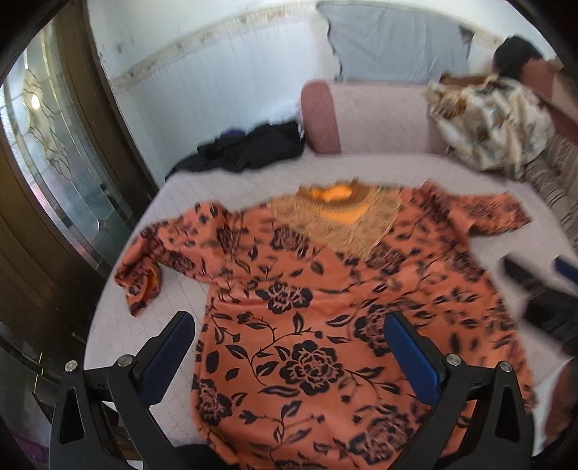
What's the range from the camera to pixel <206, 221>?
Answer:
I'd estimate 38.2 centimeters.
Give the depth of pixel <459, 135> relative to the camera.
Answer:
I'd estimate 44.3 centimeters.
Depth estimate for pixel <240, 297>, please.
Answer:
It's 30.2 centimeters away.
What's the distance between pixel <174, 210> and pixel <428, 130>?
Answer:
I'd say 80.5 centimeters.
What is the depth value of pixel <395, 214>?
Answer:
Looks like 39.1 centimeters.
camera to pixel <174, 210> distance pls
Answer:
55.4 centimeters from the camera.
Check: pixel <169, 93> nearer than 50 centimeters to camera? Yes or no?
Answer:
No
What's the spatial distance between pixel <459, 135> and pixel <206, 221>?
Answer:
Estimated: 71.6 centimeters.
